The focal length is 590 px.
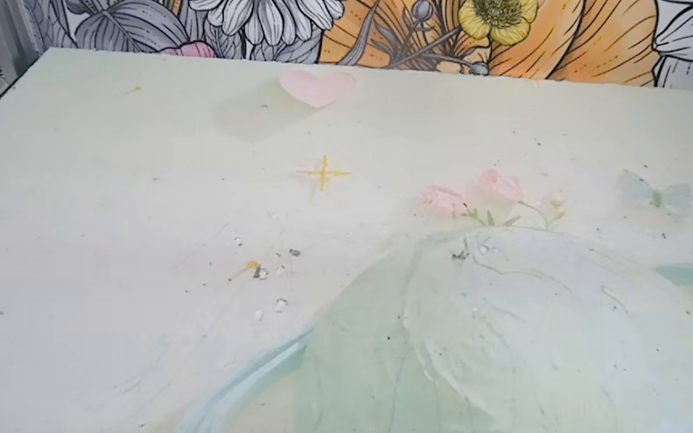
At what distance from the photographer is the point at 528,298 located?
0.877 ft

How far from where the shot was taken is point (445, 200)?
0.32m

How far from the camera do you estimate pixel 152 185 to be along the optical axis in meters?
0.33

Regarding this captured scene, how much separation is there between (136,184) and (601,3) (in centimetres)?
33.4

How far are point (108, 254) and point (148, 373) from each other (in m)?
0.07

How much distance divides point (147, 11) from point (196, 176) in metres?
0.18

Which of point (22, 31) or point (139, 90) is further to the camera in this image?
point (22, 31)

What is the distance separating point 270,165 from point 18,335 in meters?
0.14

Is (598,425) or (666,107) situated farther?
(666,107)

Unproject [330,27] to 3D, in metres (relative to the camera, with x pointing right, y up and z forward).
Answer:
(-0.009, 0.131, 0.448)

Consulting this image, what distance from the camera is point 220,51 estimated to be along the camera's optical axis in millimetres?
466

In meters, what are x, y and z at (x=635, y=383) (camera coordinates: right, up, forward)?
(0.121, -0.065, 0.231)

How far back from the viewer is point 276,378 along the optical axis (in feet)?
0.79

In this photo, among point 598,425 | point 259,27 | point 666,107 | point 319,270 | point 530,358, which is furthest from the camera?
point 259,27

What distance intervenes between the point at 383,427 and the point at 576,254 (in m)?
0.13

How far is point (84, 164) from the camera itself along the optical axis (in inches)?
13.62

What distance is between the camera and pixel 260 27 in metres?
0.45

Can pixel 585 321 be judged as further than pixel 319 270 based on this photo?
No

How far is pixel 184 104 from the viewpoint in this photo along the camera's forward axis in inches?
15.40

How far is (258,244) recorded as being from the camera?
0.30 m

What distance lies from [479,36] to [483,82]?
42 millimetres

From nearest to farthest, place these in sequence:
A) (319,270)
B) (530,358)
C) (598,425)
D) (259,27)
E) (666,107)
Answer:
(598,425) → (530,358) → (319,270) → (666,107) → (259,27)

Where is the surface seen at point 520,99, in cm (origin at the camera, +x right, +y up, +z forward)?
(12.3, 7.7, 40.2)
